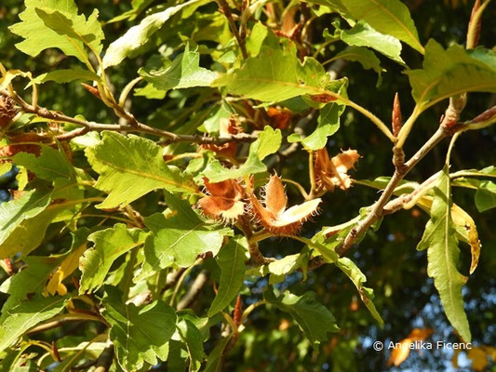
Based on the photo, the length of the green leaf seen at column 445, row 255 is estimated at 2.7 inches.
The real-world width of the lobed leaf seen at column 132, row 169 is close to 1.2 inches.
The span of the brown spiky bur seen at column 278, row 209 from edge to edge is 0.9 inches.
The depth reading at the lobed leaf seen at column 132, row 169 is 17.6 inches.
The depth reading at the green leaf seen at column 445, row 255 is 16.4 inches.
